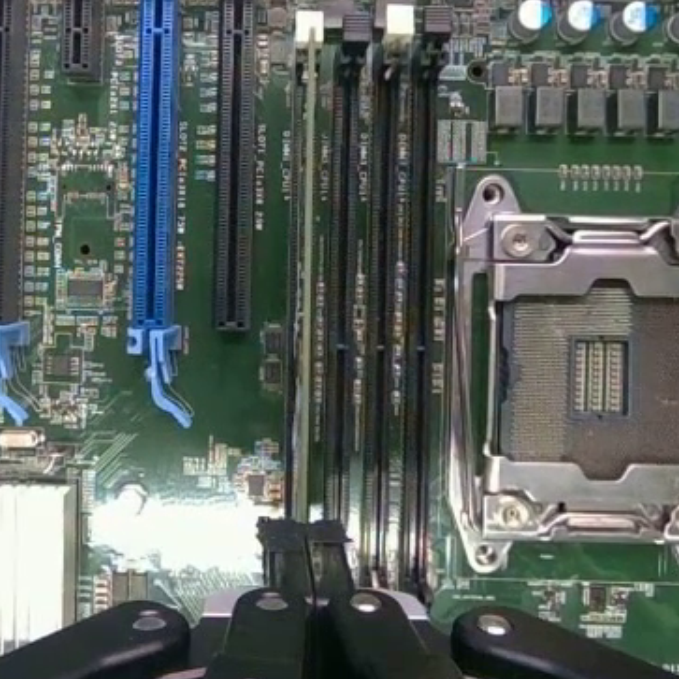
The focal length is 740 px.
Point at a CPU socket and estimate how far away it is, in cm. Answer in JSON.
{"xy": [606, 410], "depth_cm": 18.9}
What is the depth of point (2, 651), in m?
0.192
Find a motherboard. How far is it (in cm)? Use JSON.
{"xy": [376, 176], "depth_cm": 19.2}
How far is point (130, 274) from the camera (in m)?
0.195
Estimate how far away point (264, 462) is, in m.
0.193
